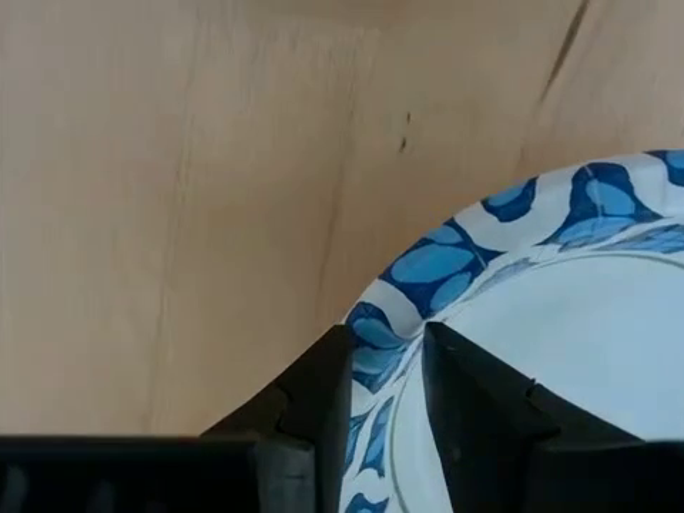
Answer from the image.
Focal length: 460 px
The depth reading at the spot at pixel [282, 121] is 127 millimeters.
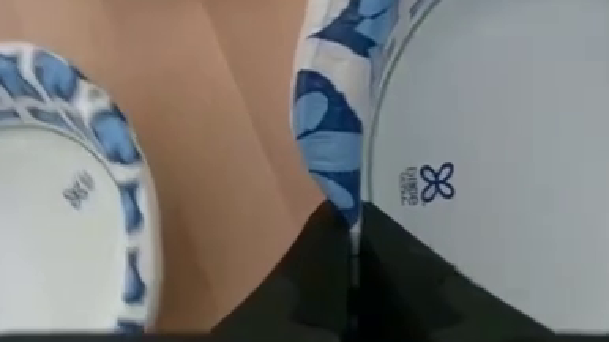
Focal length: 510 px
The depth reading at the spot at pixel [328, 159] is 98 millimeters.
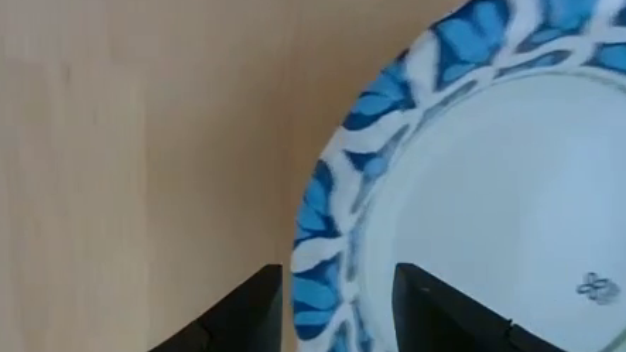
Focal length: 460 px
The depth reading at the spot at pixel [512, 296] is 178 millimeters.
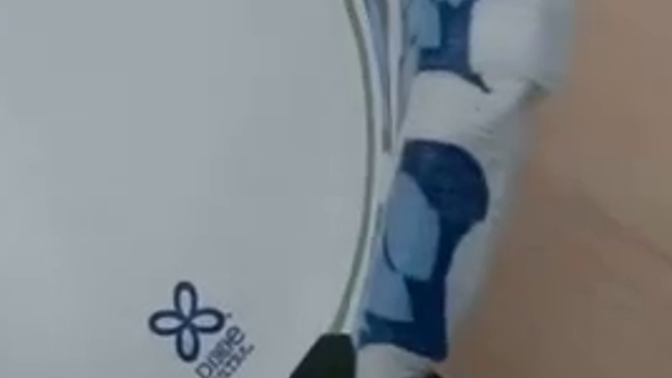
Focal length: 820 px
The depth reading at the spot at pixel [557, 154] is 130 millimeters.
